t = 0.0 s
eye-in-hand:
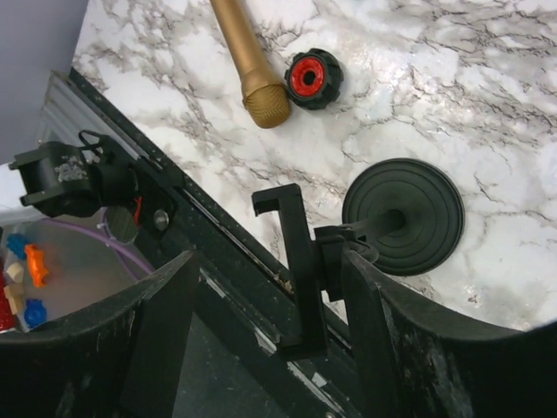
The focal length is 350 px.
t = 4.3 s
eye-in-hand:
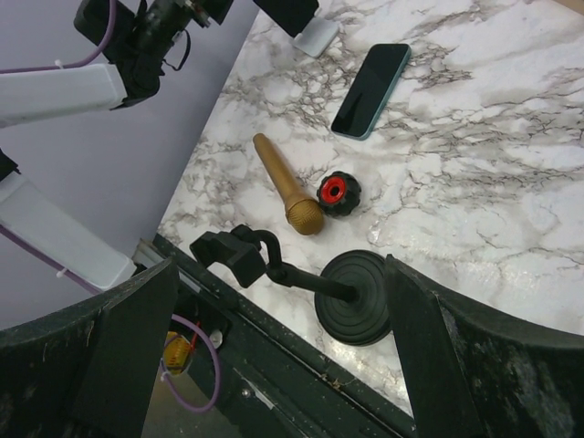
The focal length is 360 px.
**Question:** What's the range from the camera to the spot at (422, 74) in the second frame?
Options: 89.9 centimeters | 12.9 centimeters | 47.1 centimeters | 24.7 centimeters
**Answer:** 47.1 centimeters

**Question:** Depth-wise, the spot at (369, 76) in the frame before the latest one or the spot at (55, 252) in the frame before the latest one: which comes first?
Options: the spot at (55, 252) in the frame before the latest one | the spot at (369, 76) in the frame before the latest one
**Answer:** the spot at (369, 76) in the frame before the latest one

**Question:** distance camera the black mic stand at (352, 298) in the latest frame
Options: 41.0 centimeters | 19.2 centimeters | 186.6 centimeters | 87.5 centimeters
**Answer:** 41.0 centimeters

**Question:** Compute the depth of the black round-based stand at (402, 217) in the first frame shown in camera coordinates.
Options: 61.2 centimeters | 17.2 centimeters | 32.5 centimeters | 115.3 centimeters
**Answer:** 32.5 centimeters

